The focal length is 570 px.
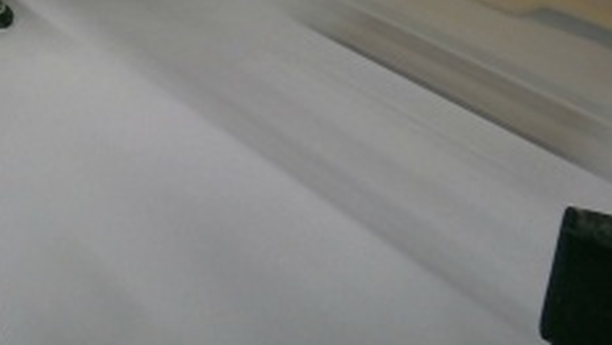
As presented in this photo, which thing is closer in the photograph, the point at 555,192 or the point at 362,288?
the point at 362,288

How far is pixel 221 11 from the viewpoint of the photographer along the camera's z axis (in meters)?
0.233

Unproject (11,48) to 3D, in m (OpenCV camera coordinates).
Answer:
(-0.116, -0.049, 0.209)

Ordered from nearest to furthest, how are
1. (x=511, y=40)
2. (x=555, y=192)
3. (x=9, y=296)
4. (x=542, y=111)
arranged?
(x=9, y=296) → (x=555, y=192) → (x=542, y=111) → (x=511, y=40)

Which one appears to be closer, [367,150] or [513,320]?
[513,320]

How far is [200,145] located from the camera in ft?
0.600

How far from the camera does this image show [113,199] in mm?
165

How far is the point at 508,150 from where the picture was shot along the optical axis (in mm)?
192

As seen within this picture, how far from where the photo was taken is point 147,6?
23.3cm

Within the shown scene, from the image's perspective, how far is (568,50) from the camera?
0.745ft

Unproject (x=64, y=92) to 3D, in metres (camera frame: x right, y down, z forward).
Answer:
(-0.087, -0.029, 0.194)

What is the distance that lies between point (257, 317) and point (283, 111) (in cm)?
7.8

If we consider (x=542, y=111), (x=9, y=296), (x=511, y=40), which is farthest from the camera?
(x=511, y=40)

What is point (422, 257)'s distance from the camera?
0.162 metres

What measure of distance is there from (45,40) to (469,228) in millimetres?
169

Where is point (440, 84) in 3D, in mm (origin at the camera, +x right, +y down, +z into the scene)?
(46, -31, 211)

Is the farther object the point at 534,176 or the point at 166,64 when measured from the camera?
the point at 166,64

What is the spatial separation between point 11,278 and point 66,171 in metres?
0.040

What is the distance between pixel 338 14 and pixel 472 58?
54 mm

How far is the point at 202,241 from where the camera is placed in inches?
6.23

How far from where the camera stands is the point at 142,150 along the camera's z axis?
179 millimetres

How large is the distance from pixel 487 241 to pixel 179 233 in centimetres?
8.6

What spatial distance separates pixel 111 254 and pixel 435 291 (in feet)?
0.288
